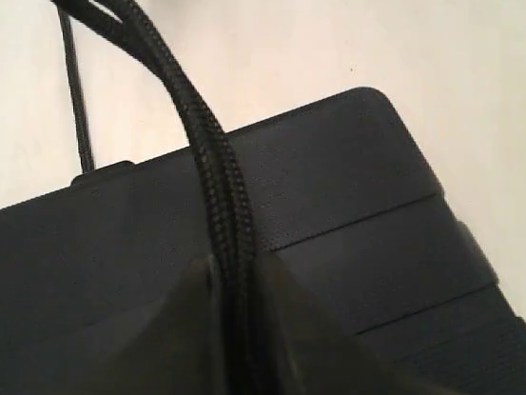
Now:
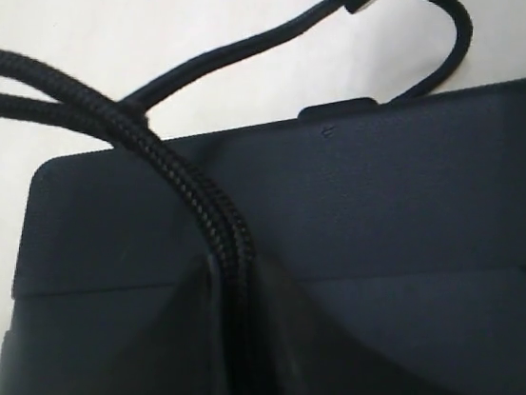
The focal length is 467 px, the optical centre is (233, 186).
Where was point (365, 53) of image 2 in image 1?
[156, 123]
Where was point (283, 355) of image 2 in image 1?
on the gripper
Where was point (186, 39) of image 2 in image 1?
out of view
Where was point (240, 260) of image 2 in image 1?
on the gripper
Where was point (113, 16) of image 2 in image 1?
out of view
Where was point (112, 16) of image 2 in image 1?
out of view
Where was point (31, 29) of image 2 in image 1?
out of view
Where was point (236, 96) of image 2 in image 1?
[43, 168]
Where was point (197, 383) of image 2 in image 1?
on the gripper
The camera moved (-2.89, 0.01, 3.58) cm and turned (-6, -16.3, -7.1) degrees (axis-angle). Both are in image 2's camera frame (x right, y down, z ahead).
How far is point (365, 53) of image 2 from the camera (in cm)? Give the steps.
Match in image 1: (156, 123)
Lens distortion: small
With the camera's turn undone = (156, 123) rotated by (6, 16.3, 7.1) degrees = (301, 72)
Shift in x = 301 - 365 = -64 px
Pixels from centre = 301 - 233 = 68 px
Depth = (focal length * move right - pixels from centre * move ahead) / shift = (467 * (-2.89) - 68 * 3.58) / (-64) = (-1349.63 - 243.44) / (-64) = -1593.07 / (-64) = 24.9 cm
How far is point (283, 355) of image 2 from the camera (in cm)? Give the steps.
Match in image 1: it moves with the camera, so can't triangulate
Depth ~ 7.1 cm
